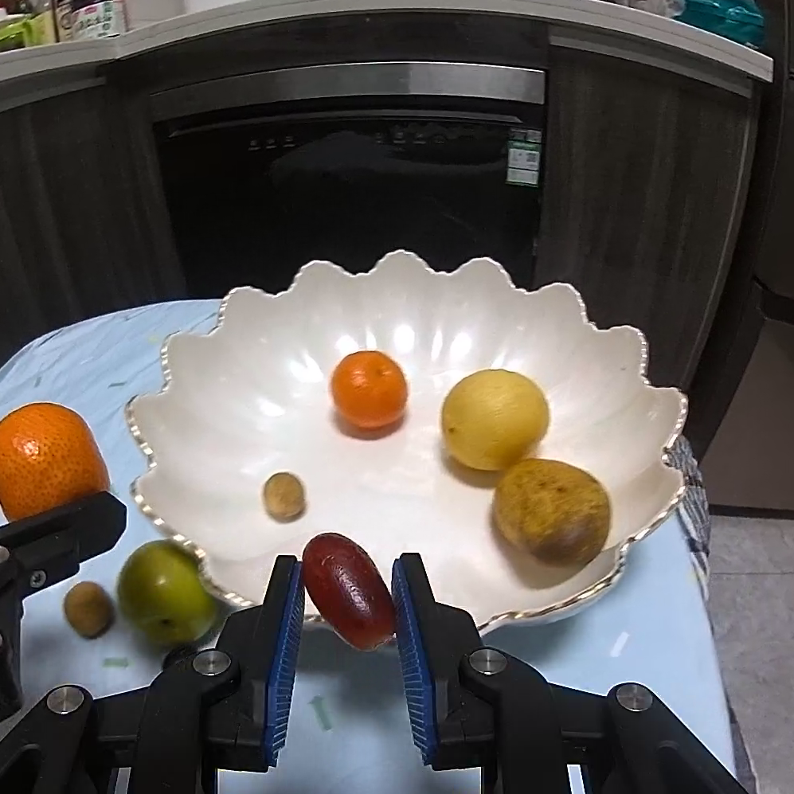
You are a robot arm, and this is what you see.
A shout from the camera bounces off each object. Which of the lemon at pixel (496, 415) or the dark red date sends its echo back quicker?
The dark red date.

If the gripper always grabs whichever remaining object is closest to the camera, would it grab the dark red date earlier than the small tan fruit at pixel (89, 609)?
Yes.

Starting at the dark red date in the picture, which direction, right or left, leads horizontally to the small tan fruit at pixel (89, 609)?
Left.

Moving the lemon only sideways to close the gap with the small tan fruit at pixel (89, 609), does it go right or left?
Left.

An arm moving in from the image's left side grabs the first object it reaches horizontally. Which is it, the dark red date or the lemon?
The dark red date.

